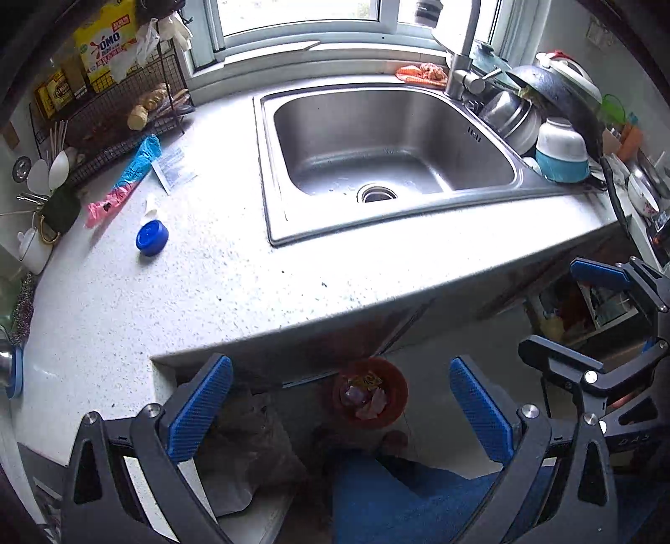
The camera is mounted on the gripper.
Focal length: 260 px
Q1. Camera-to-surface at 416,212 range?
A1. 26.7 cm

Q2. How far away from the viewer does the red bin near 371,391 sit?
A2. 79.6 cm

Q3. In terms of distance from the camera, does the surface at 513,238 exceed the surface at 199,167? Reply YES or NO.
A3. NO

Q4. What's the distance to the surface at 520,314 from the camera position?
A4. 102.2 cm

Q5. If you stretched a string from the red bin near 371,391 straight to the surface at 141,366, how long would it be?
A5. 73.9 cm

